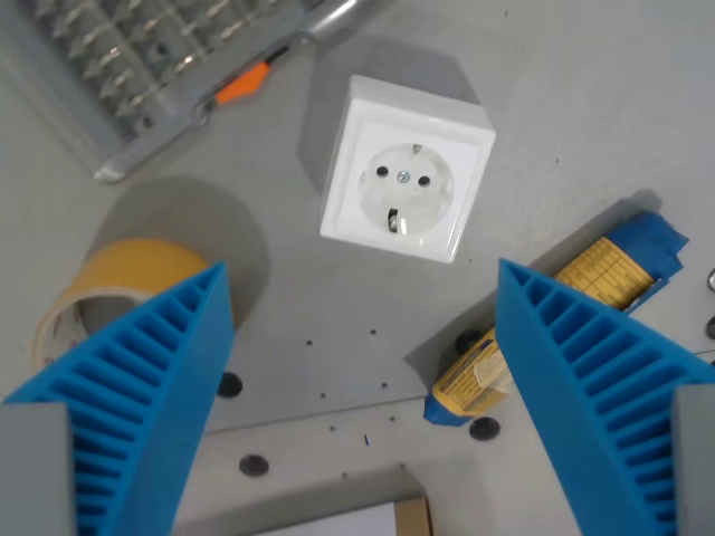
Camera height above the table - 316 mm
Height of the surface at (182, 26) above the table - 15 mm
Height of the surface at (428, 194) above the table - 35 mm
